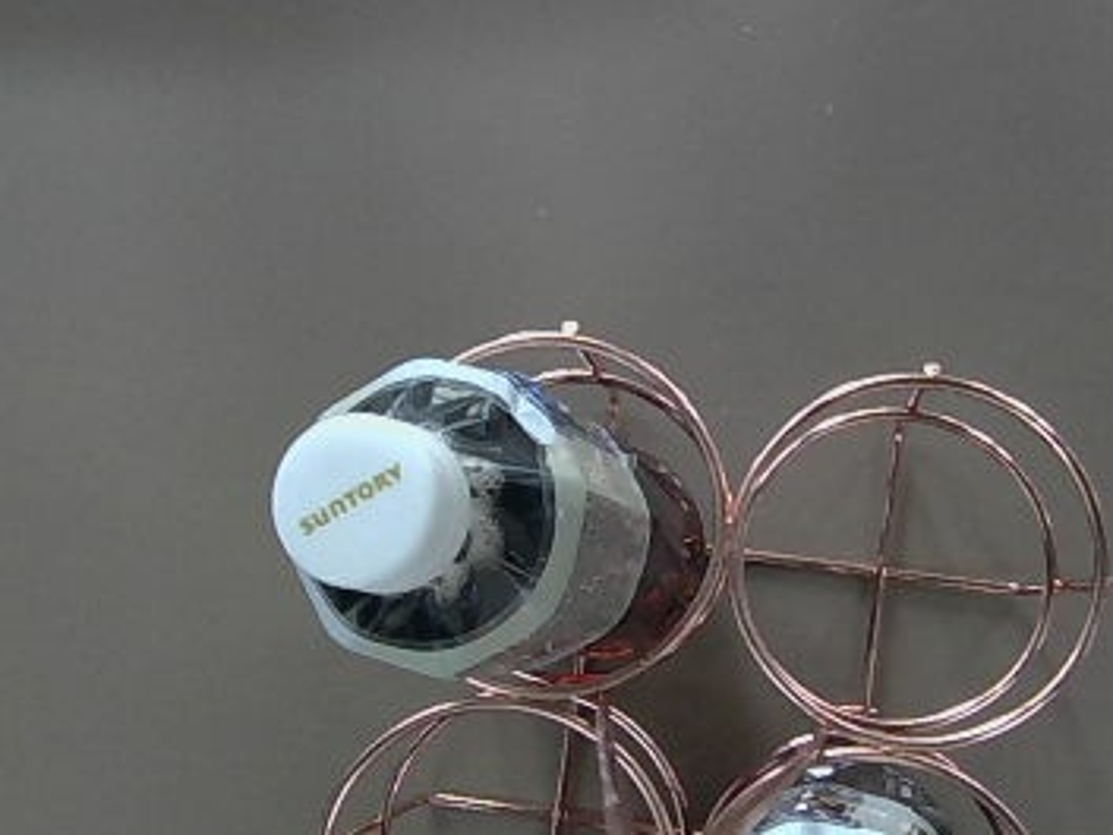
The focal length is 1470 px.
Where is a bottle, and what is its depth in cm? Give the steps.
Position in the image: (474, 530)
Edges: (399, 663), (566, 406)
Span in the image = √((566 - 399)² + (663 - 406)²) = 306 px
Real span ≈ 6.2 cm
Distance from the camera = focal length × real span / span in the image = 1470 × 6.2 / 306 = 29.8 cm
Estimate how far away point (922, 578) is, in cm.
44.8
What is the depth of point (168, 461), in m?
0.47
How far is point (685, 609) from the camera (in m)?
0.39
